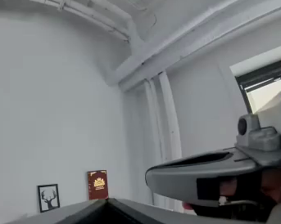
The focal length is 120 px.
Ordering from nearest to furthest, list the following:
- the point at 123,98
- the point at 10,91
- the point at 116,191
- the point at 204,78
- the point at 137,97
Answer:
the point at 10,91 < the point at 116,191 < the point at 204,78 < the point at 123,98 < the point at 137,97

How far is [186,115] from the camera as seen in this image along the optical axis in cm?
125.9

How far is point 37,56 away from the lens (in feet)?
2.891

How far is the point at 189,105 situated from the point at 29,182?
152.9 centimetres

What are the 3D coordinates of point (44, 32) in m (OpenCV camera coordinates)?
(-0.966, -0.953, 1.007)

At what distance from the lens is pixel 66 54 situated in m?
1.135

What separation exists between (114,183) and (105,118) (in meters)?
0.659

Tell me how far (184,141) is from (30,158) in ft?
4.354

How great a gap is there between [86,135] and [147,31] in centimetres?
166.5

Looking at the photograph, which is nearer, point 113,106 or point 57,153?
point 57,153

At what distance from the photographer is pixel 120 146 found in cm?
125.2

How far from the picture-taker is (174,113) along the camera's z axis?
1.195 m

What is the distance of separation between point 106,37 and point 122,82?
876 mm

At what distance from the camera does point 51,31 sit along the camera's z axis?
1082 mm

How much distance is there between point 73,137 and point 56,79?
568 mm

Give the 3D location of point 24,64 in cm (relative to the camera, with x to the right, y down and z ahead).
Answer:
(-94.9, -48.2, 76.3)

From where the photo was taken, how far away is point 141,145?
1506 mm

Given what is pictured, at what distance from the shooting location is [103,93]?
1326 millimetres

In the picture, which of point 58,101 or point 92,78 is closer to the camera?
point 58,101

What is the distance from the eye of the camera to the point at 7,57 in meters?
0.653

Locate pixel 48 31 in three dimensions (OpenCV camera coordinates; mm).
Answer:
(-940, -983, 1059)

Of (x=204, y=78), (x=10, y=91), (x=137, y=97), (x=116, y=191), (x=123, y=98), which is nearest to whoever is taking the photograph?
(x=10, y=91)
